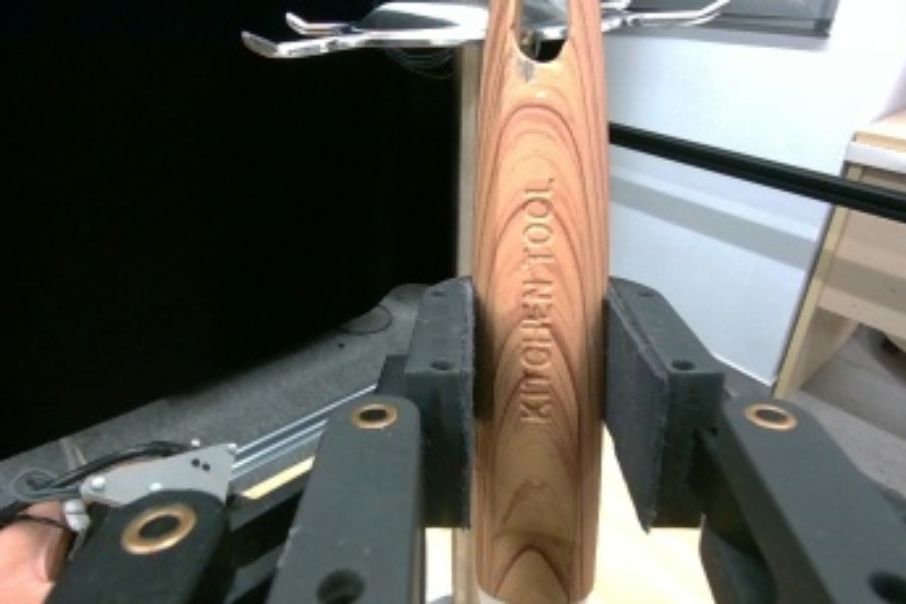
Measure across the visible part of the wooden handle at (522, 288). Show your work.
Physical size ~ 2.2 cm
Edge pixels: (476, 288), (605, 288)
Size in the image = 605 - 476 = 129 px
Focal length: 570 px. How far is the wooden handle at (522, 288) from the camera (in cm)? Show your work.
Depth = focal length * physical size / size in the image = 570 * 2.2 / 129 = 9.7 cm
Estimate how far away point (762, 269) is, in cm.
140.5
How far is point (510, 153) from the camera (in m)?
0.092
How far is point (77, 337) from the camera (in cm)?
117.6
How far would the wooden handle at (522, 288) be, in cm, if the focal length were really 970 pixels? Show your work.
Depth = focal length * physical size / size in the image = 970 * 2.2 / 129 = 16.5 cm
